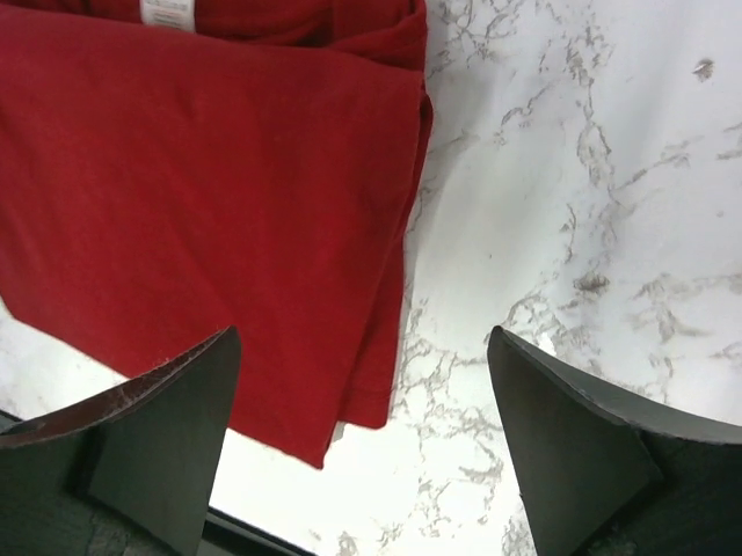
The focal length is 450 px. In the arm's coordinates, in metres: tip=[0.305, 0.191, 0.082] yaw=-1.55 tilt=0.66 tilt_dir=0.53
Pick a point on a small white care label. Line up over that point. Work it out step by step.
Small white care label: pixel (176, 20)
Going straight down, the gripper lands at: (418, 281)
Offset right in the picture ≈ -0.109 m
Offset up in the picture ≈ 0.116 m
Picture right, in the arm's axes = (cos(yaw), sin(yaw)) = (cos(-1.55), sin(-1.55)) = (0.021, -1.000)
Picture up, in the arm's axes = (-sin(yaw), cos(yaw)) = (1.000, 0.021)
Move = offset right * picture right + offset up * picture up = -0.109 * (0.021, -1.000) + 0.116 * (1.000, 0.021) = (0.114, 0.111) m
New position = tip + move = (0.305, 0.191) + (0.114, 0.111) = (0.419, 0.302) m
Length of the move = sqrt(0.114^2 + 0.111^2) = 0.159 m
Lined up before moving (within 0.02 m)? 0.159 >= 0.02, so no
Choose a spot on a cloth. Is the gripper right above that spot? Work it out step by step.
Cloth: pixel (212, 178)
Going straight down, the gripper lands at: (418, 281)
Offset right in the picture ≈ -0.079 m
Offset up in the picture ≈ 0.049 m
Picture right, in the arm's axes = (cos(yaw), sin(yaw)) = (cos(-1.55), sin(-1.55)) = (0.021, -1.000)
Picture up, in the arm's axes = (-sin(yaw), cos(yaw)) = (1.000, 0.021)
Move = offset right * picture right + offset up * picture up = -0.079 * (0.021, -1.000) + 0.049 * (1.000, 0.021) = (0.047, 0.080) m
New position = tip + move = (0.305, 0.191) + (0.047, 0.080) = (0.352, 0.271) m
Length of the move = sqrt(0.047^2 + 0.080^2) = 0.093 m
Lined up (within 0.02 m)? 0.093 >= 0.02, so no
